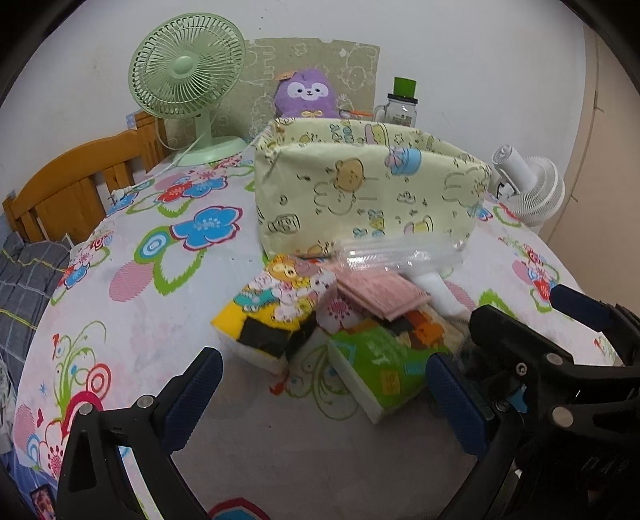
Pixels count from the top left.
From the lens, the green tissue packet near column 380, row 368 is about 12 cm away.
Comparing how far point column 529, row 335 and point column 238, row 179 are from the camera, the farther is point column 238, row 179.
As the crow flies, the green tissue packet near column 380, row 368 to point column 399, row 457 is 5 cm.
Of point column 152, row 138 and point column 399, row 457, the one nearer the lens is point column 399, row 457.
